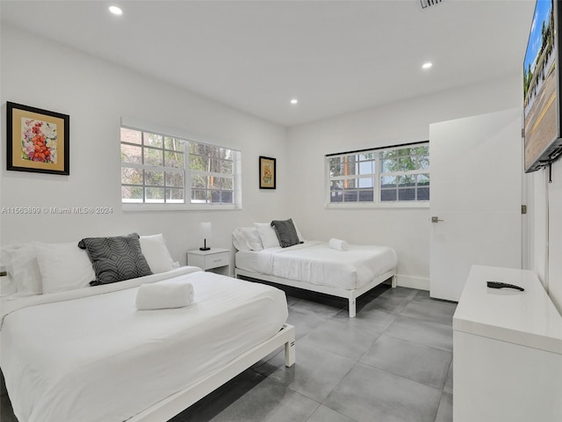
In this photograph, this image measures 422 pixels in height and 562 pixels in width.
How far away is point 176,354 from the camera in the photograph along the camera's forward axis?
4.46 feet

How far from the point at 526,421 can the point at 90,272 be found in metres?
2.74

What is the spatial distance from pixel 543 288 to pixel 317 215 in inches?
141

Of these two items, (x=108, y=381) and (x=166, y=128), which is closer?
(x=108, y=381)

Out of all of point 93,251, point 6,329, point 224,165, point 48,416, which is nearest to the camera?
point 48,416

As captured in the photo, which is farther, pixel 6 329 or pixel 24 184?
pixel 24 184

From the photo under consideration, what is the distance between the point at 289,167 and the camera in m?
5.39

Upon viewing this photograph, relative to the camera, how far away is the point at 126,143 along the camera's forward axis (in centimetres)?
317

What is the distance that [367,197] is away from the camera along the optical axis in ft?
15.0

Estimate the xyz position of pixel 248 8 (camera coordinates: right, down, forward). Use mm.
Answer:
(-247, -1562, 2166)

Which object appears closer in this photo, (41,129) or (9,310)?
(9,310)

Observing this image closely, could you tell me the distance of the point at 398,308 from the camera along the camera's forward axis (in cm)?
326

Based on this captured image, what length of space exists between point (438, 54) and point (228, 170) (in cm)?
304

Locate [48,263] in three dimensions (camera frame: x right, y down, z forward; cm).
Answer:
(-176, 40, 212)

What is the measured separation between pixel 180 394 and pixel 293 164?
4.40m

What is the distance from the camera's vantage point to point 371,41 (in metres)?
2.61

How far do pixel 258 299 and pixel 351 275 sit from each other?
1.45 m

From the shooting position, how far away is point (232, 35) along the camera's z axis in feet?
8.22

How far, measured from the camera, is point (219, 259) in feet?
11.8

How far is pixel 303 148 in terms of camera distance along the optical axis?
5.18 m

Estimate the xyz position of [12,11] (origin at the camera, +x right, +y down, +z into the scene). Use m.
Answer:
(-2.08, -1.54, 2.18)

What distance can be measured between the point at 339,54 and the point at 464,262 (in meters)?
2.73

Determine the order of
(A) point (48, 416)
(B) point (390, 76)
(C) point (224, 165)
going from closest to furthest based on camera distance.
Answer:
(A) point (48, 416)
(B) point (390, 76)
(C) point (224, 165)
